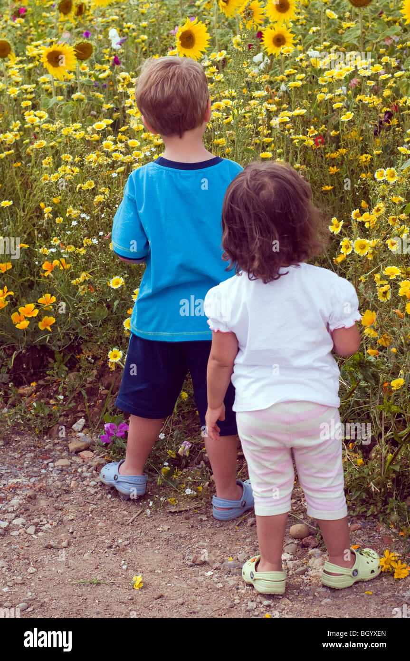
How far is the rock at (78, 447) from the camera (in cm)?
297.3
